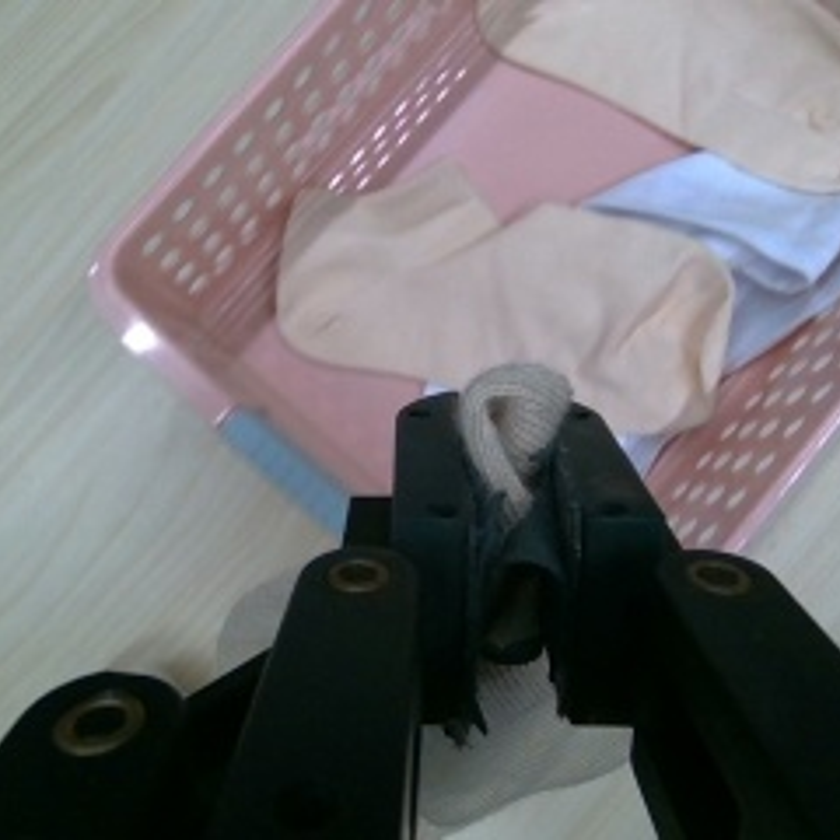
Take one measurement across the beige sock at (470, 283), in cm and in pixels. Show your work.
Physical span ≈ 17.5 cm
Edges: (284, 241), (724, 342)
Apparent span = sqrt((724 - 284)^2 + (342 - 241)^2) = 451 px
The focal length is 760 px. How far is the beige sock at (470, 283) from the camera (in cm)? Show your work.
Distance from the camera = focal length * physical span / apparent span = 760 * 17.5 / 451 = 29.5 cm
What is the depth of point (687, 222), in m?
0.287
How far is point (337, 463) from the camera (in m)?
0.283
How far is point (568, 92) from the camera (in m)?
0.320
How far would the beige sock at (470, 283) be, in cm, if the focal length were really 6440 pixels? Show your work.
Distance from the camera = focal length * physical span / apparent span = 6440 * 17.5 / 451 = 249.9 cm
